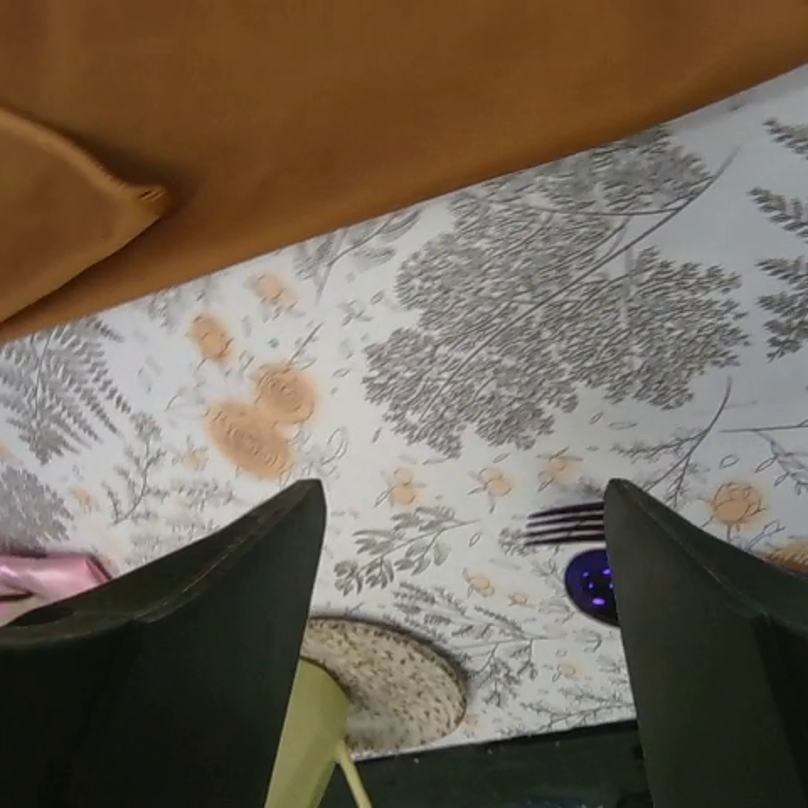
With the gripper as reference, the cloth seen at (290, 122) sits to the left.
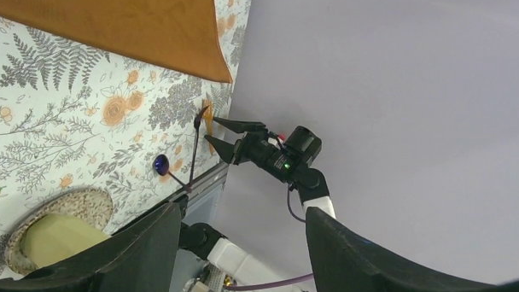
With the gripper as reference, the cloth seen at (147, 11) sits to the left.
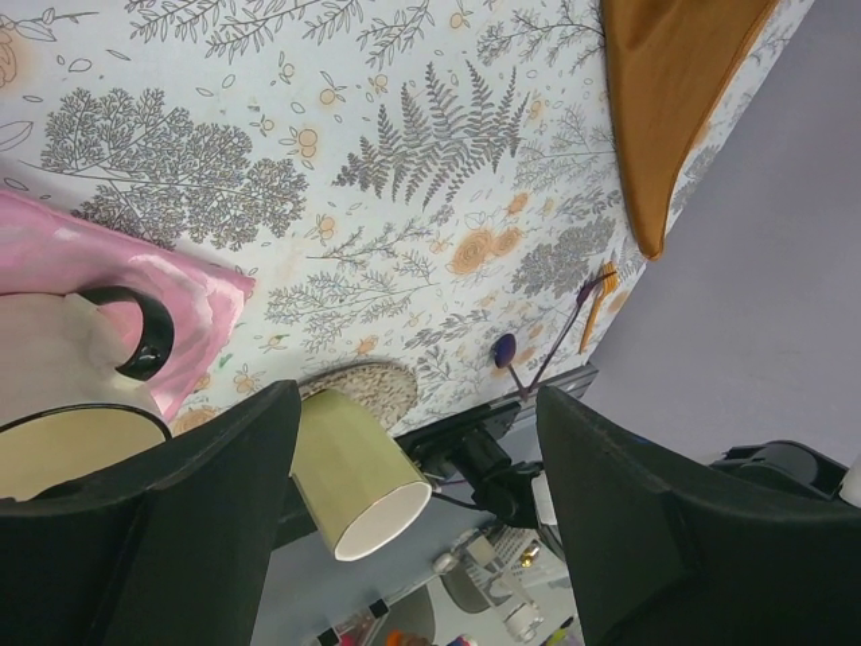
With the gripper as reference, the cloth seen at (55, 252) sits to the left.
